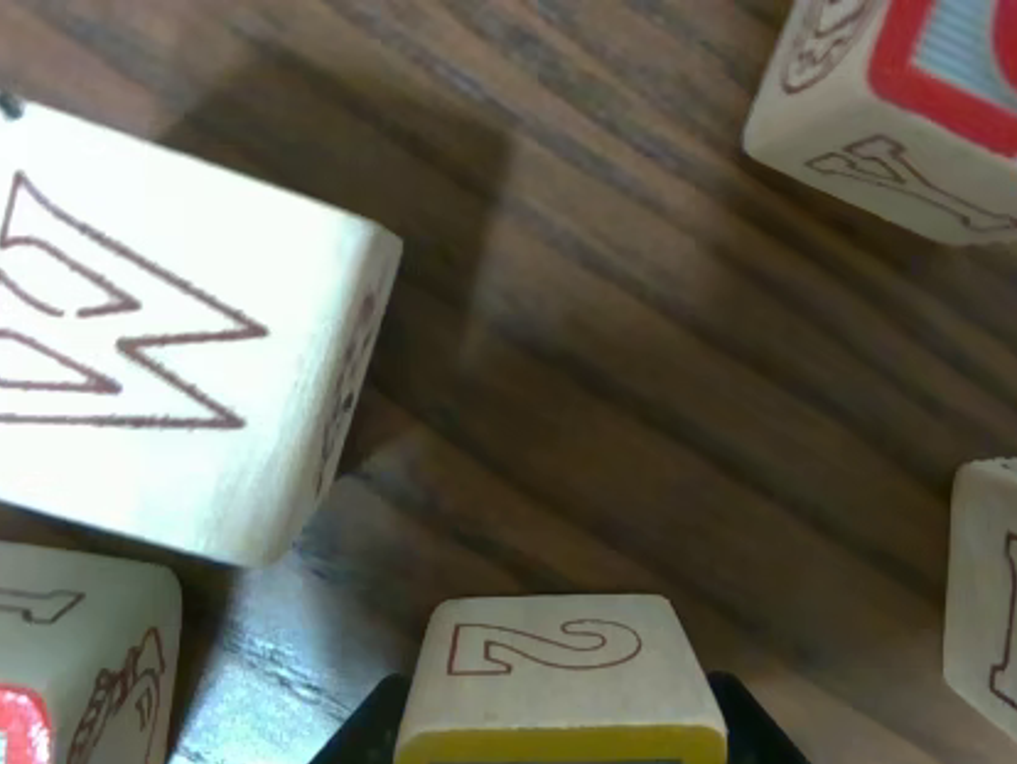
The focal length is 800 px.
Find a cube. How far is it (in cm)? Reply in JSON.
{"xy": [163, 293], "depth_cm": 6.0}
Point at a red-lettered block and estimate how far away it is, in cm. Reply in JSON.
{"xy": [998, 119], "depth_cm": 6.3}
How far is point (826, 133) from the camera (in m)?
0.073
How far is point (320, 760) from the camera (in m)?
0.075
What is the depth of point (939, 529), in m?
0.101
